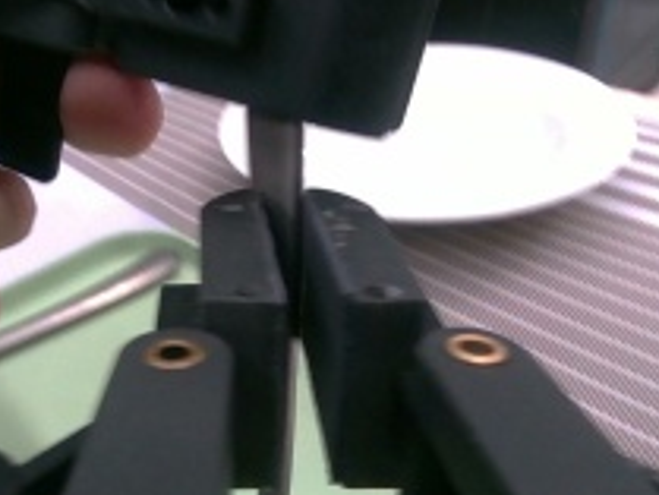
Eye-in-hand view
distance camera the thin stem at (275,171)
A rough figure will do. 4 inches or so.
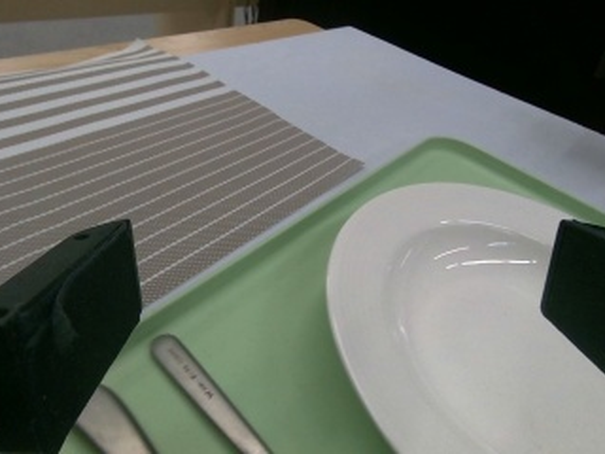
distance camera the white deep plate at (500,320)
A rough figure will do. 9 inches or so.
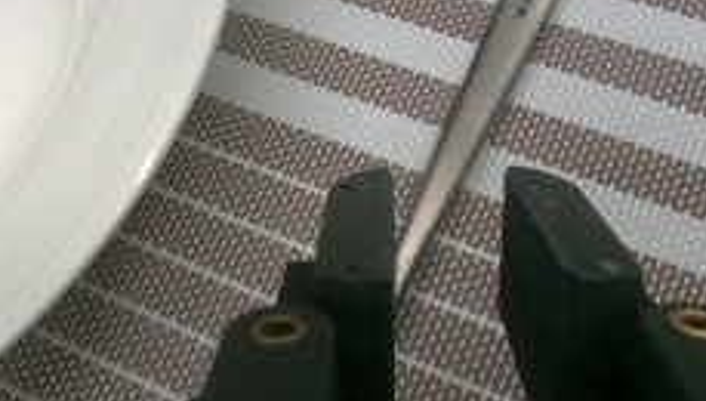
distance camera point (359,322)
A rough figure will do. 3 inches or so.
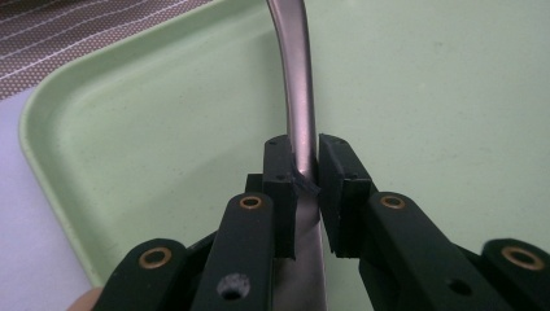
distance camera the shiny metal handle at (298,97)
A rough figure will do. 4 inches or so.
